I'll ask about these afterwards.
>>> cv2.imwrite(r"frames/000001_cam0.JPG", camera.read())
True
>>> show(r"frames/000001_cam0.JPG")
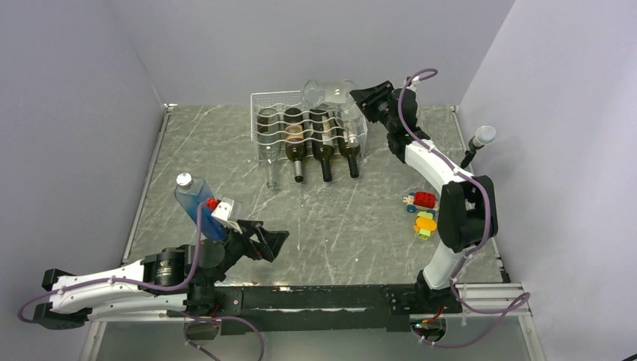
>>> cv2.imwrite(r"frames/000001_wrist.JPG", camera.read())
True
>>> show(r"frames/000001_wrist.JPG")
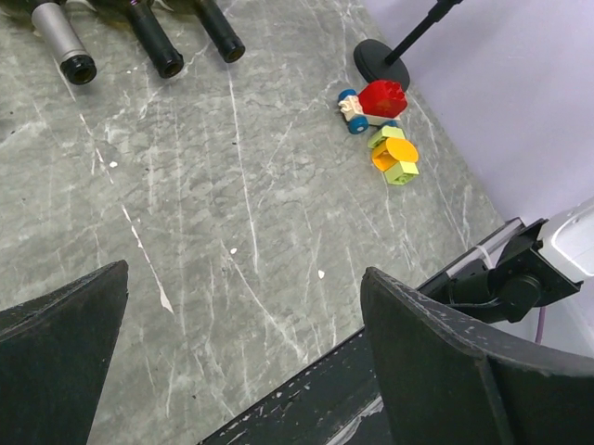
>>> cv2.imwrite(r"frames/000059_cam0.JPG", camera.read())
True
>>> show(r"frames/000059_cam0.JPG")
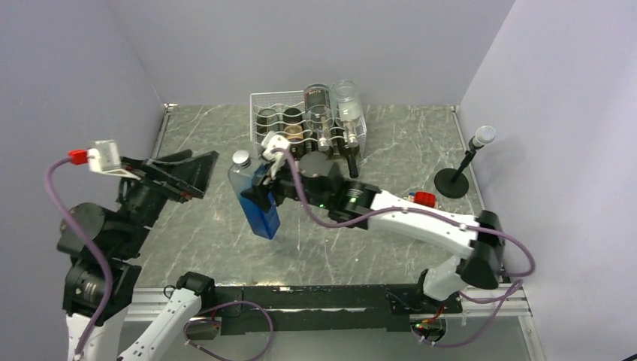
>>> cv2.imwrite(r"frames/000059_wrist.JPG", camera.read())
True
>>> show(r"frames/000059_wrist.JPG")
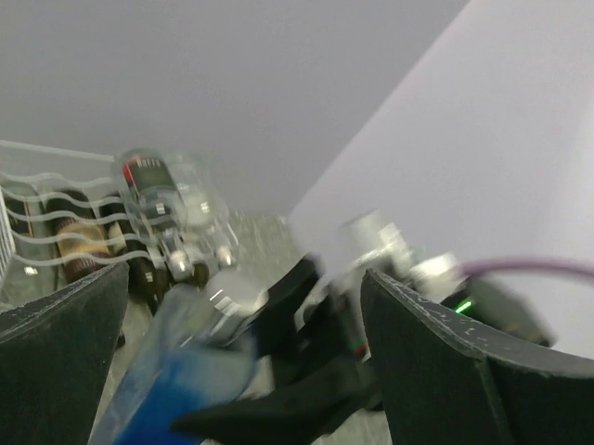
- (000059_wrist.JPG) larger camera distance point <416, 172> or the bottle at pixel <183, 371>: point <416, 172>
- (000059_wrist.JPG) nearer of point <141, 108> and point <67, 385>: point <67, 385>
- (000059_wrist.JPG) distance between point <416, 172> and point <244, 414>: 82.9 centimetres
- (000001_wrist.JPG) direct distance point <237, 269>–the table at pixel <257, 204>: 8.3 centimetres
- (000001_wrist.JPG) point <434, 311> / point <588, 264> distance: 39.0 centimetres
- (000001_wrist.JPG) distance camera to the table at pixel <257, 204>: 44.3 centimetres
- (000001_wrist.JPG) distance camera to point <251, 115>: 49.5 centimetres
